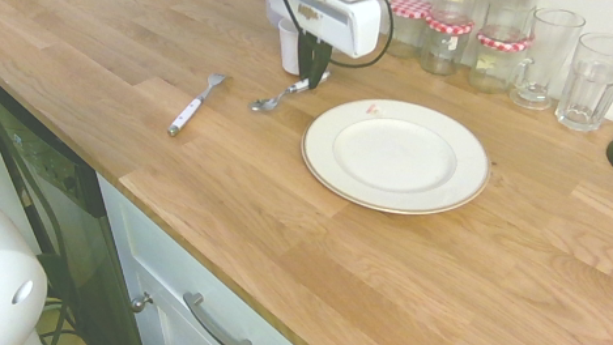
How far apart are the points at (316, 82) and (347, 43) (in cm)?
12.2
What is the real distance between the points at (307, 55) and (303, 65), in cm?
2.0
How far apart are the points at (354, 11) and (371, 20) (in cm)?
3.1
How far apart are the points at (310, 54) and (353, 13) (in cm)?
14.0
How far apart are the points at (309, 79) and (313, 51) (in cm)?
4.8
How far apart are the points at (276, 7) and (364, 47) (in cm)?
17.6
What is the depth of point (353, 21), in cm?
66.8
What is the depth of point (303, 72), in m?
0.809
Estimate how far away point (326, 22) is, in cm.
71.8
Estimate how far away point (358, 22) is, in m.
0.666
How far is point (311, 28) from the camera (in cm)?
74.5
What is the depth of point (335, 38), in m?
0.715
